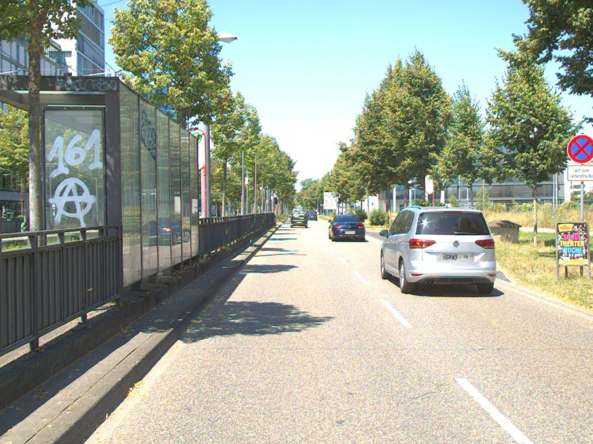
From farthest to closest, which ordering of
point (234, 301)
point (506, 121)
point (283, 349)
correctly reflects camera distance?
point (506, 121) → point (234, 301) → point (283, 349)

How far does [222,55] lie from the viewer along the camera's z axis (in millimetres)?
18412

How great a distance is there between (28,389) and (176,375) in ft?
5.85

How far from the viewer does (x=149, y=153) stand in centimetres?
1081

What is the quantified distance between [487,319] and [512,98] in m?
18.3

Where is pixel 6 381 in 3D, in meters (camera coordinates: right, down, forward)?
(-2.05, 1.08, 5.06)

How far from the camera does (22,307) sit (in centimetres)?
564

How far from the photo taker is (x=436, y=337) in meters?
8.94

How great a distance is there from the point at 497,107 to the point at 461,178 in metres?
10.3

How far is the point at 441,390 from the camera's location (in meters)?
6.40

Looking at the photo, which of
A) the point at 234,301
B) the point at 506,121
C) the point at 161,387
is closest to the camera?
the point at 161,387

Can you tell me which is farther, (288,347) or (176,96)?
(176,96)

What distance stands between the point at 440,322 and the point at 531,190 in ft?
65.1

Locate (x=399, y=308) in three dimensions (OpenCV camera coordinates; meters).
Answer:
(1.69, 1.36, 11.66)

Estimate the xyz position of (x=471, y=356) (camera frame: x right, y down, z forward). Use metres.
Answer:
(1.95, 1.43, 7.88)

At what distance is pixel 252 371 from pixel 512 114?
23320 millimetres

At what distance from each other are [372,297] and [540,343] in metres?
4.77

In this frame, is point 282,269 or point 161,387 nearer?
point 161,387

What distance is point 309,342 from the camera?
866 centimetres

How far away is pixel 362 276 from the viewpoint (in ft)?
57.5

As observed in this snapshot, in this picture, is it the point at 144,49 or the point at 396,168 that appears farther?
the point at 396,168

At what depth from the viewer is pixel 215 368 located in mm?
7241

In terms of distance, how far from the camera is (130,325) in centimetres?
854
